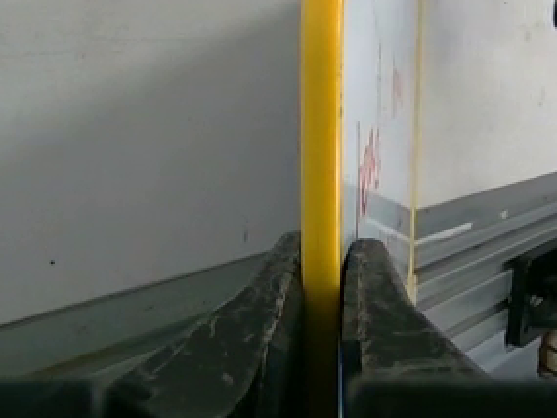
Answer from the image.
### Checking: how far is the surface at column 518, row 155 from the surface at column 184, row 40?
The surface at column 518, row 155 and the surface at column 184, row 40 are 29.2 centimetres apart.

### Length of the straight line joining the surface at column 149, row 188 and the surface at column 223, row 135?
The distance separating the surface at column 149, row 188 and the surface at column 223, row 135 is roughly 4.0 centimetres.

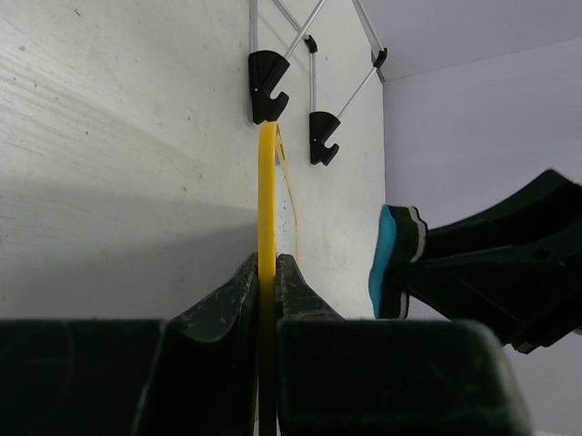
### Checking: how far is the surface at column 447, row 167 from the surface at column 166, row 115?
The surface at column 447, row 167 and the surface at column 166, row 115 are 77.2 centimetres apart.

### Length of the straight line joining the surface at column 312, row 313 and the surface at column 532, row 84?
The distance separating the surface at column 312, row 313 and the surface at column 532, row 84 is roughly 97.3 centimetres.

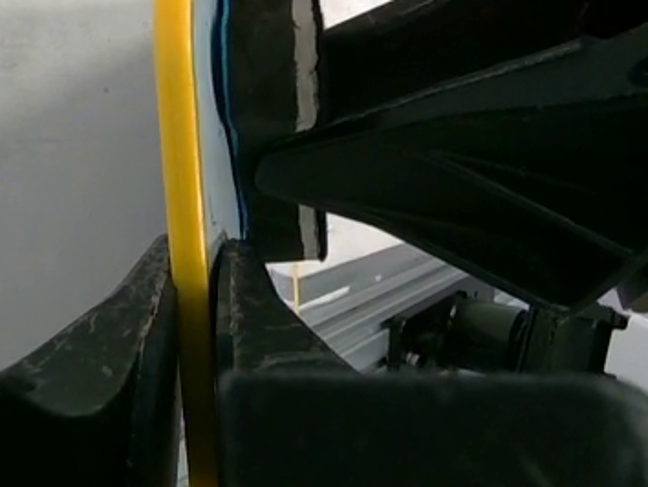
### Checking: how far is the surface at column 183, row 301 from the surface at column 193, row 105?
The surface at column 183, row 301 and the surface at column 193, row 105 are 3.1 centimetres apart.

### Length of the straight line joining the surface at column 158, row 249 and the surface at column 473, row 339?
The distance separating the surface at column 158, row 249 and the surface at column 473, row 339 is roughly 50.9 centimetres.

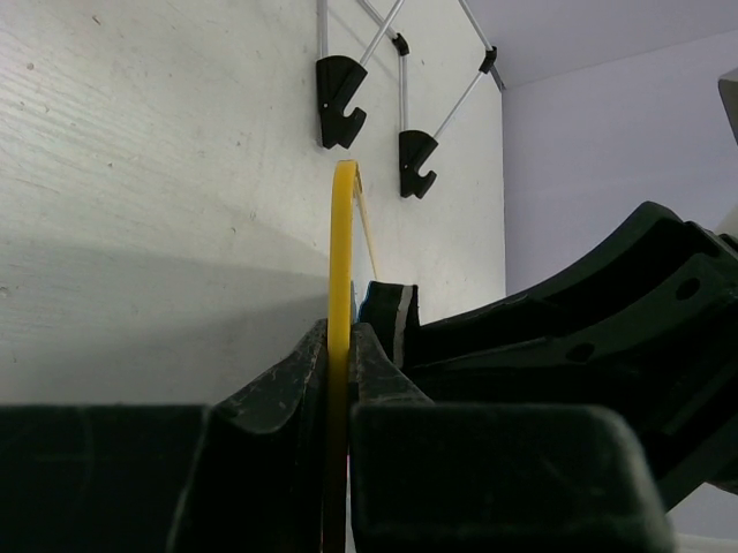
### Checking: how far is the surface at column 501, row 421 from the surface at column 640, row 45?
The surface at column 501, row 421 and the surface at column 640, row 45 are 102.2 centimetres apart.

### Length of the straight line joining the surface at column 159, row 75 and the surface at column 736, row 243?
The distance separating the surface at column 159, row 75 and the surface at column 736, row 243 is roughly 26.5 centimetres.

